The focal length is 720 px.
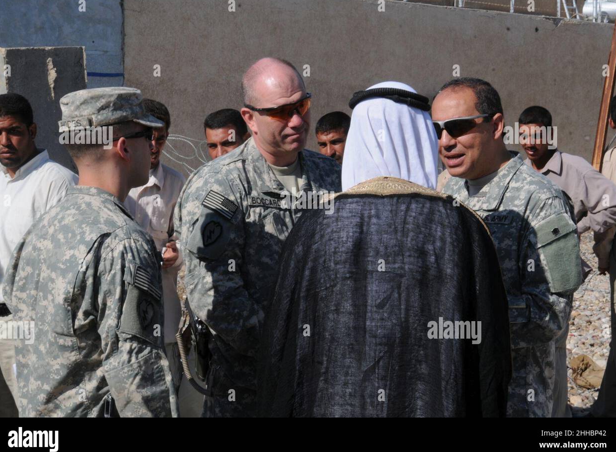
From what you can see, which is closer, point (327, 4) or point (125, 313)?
point (125, 313)

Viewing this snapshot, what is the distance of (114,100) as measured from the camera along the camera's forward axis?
252 centimetres

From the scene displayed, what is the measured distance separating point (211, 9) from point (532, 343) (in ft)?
32.8

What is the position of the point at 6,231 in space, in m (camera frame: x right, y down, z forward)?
(-1.67, 0.03, 3.99)

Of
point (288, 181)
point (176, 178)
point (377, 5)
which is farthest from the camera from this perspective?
point (377, 5)

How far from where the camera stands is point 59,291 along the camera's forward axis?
2.28 metres

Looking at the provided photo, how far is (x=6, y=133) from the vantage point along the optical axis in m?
4.14

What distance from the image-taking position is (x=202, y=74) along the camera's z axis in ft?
37.8

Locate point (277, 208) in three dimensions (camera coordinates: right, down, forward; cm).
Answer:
(-13, -8, 317)

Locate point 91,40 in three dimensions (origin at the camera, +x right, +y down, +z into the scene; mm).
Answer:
(-3193, -2723, 10583)

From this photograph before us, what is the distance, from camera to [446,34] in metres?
14.0

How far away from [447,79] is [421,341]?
1248 centimetres

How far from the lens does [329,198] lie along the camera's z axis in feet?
7.25

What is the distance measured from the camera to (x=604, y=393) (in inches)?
212

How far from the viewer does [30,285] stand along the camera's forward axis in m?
2.42

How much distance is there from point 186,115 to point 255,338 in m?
8.81

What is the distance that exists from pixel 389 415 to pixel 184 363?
1526 millimetres

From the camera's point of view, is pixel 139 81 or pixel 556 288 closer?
pixel 556 288

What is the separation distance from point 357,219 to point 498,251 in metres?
0.89

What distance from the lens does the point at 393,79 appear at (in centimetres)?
1313

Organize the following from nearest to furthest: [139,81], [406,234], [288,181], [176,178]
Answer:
[406,234], [288,181], [176,178], [139,81]

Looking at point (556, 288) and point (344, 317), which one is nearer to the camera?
point (344, 317)

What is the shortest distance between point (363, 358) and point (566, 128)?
14.7 m
